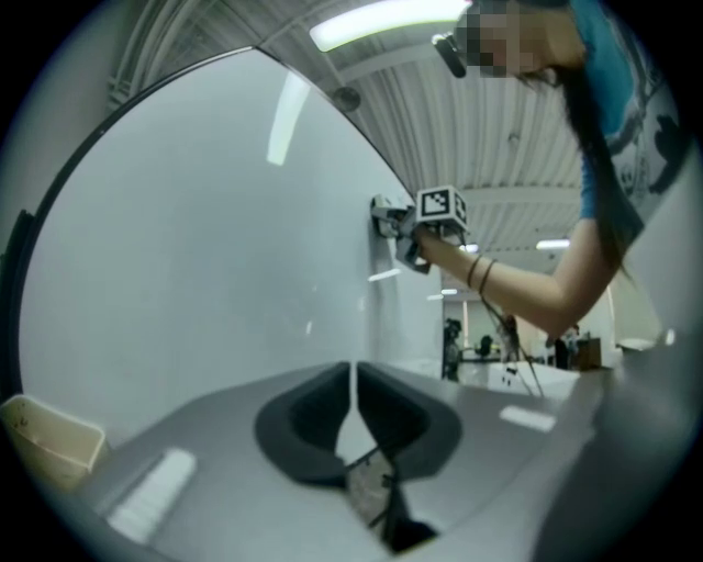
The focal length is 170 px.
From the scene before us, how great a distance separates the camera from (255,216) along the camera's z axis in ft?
0.607

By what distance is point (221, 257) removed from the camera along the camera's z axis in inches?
5.98

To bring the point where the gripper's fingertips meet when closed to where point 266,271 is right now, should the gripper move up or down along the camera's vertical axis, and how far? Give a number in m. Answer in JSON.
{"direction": "up", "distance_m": 0.064}

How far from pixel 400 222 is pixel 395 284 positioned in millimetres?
175

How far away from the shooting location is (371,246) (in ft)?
1.220

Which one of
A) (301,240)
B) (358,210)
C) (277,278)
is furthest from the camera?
(358,210)

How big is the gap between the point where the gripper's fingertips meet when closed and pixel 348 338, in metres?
0.175

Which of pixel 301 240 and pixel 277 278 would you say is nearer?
pixel 277 278

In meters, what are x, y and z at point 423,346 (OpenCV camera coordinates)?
(0.256, 0.241, 0.555)

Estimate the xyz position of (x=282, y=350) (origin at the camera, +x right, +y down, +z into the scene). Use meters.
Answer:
(-0.088, 0.088, 0.189)

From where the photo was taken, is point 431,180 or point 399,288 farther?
point 431,180

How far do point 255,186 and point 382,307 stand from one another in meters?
0.332

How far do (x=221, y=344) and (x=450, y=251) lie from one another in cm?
36.5

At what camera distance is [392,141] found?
136.9 centimetres

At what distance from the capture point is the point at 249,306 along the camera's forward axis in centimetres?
16.9

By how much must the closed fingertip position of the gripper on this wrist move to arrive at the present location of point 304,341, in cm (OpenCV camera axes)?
(-7.4, 3.1, 10.5)

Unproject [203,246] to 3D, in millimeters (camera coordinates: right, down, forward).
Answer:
(-158, -36, 139)

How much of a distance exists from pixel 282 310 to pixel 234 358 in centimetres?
8.0

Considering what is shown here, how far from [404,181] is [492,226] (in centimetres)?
186.8

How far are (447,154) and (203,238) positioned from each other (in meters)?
2.171

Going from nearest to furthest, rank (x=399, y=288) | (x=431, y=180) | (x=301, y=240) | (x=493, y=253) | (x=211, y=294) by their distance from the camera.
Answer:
(x=211, y=294)
(x=301, y=240)
(x=399, y=288)
(x=431, y=180)
(x=493, y=253)

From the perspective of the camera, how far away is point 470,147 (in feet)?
4.063

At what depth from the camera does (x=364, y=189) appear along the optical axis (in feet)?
1.270

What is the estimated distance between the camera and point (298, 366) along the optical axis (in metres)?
0.201

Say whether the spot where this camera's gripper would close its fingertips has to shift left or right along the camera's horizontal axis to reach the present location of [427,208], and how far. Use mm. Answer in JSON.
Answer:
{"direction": "right", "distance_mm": 122}

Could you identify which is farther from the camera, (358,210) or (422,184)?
(422,184)

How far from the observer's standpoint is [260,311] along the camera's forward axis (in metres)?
0.178
